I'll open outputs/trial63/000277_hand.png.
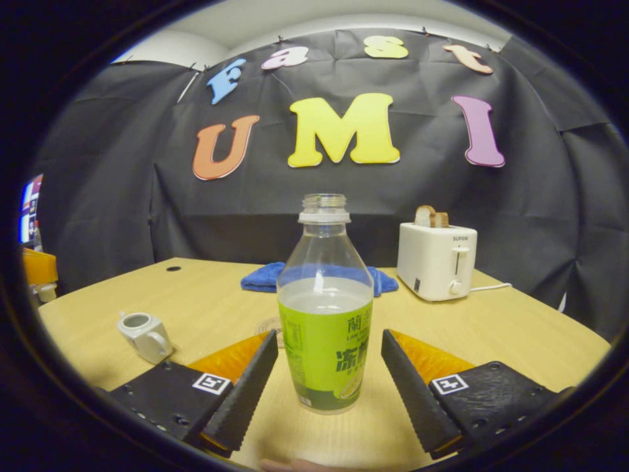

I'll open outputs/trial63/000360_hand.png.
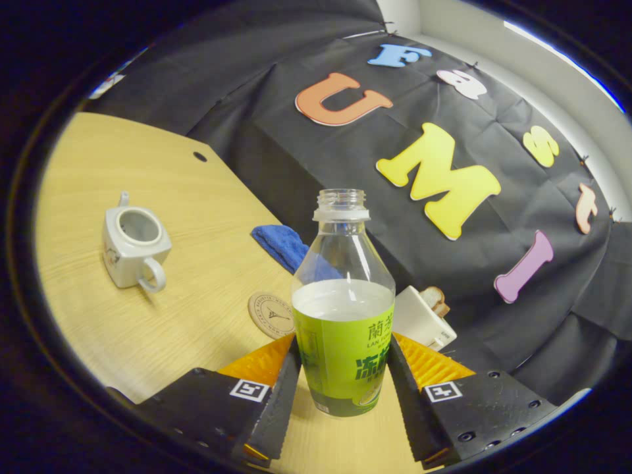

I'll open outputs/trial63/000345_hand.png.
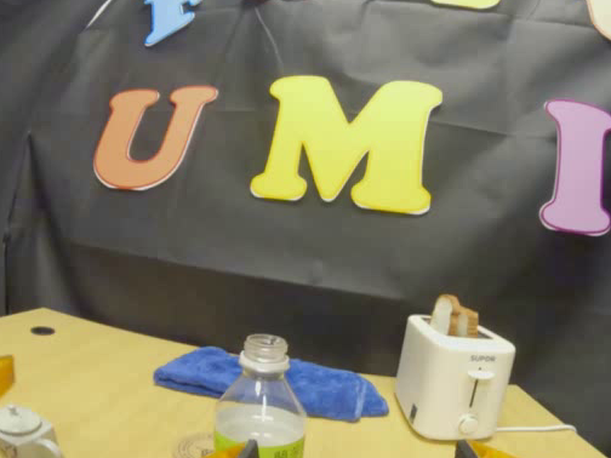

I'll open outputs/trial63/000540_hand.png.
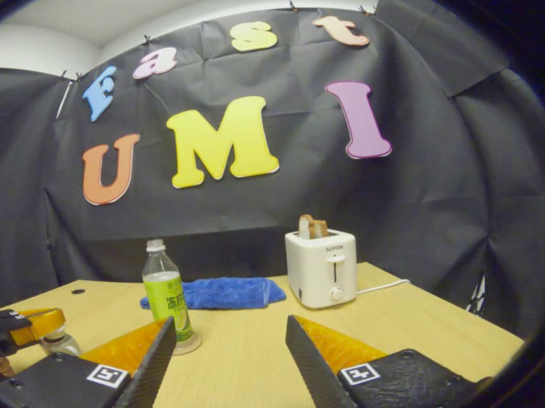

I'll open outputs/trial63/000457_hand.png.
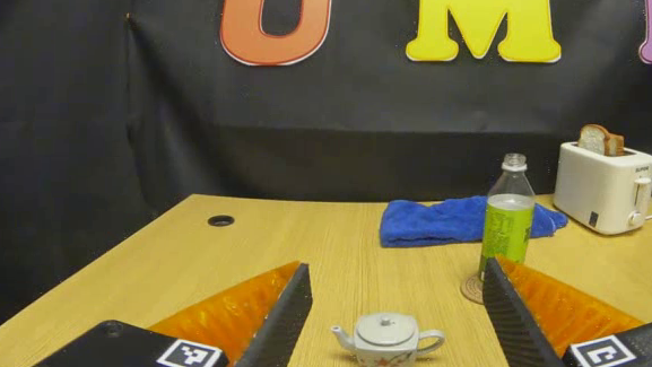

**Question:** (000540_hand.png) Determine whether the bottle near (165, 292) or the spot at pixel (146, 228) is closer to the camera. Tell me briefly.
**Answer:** The bottle near (165, 292), it seems.

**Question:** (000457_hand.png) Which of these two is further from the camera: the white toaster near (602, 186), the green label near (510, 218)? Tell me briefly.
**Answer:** My answer is the white toaster.

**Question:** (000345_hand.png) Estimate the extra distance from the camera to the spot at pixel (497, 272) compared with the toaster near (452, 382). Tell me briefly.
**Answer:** My estimate is 213 millimetres.

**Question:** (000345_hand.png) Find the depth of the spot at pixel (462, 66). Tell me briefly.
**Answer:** Somewhere near 756 millimetres.

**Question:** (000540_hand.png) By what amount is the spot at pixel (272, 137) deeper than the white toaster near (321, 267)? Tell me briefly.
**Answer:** The gap is 281 millimetres.

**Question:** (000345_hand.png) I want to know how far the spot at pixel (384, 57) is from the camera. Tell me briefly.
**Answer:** It's 814 millimetres away.

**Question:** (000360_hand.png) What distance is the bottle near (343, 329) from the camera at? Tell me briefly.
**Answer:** It's roughly 90 millimetres from the lens.

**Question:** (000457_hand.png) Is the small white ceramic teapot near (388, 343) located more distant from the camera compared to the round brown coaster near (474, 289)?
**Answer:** no

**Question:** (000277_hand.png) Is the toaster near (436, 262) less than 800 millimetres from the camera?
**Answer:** yes

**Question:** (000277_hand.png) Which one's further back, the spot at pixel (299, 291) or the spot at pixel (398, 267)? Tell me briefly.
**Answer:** The spot at pixel (398, 267) is further away.

